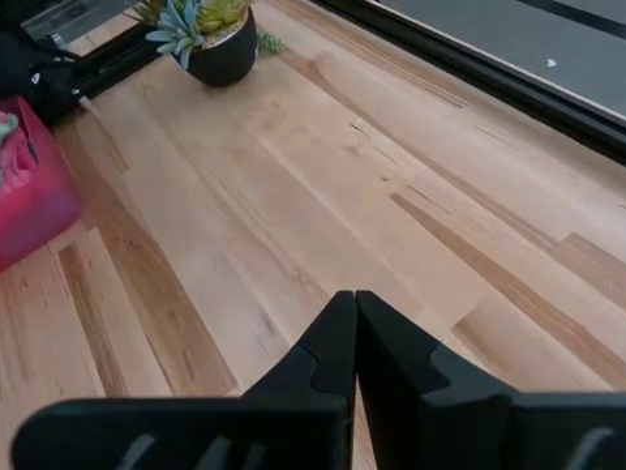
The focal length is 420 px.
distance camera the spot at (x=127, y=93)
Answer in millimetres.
That's 546 millimetres.
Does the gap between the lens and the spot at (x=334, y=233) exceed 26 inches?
no
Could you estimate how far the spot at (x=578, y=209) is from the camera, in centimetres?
I'd estimate 30.4 centimetres.
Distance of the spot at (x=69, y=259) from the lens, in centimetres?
It's 40.5 centimetres away.
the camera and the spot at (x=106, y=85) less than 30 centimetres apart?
no
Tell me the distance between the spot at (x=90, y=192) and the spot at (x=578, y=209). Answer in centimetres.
45.7 centimetres
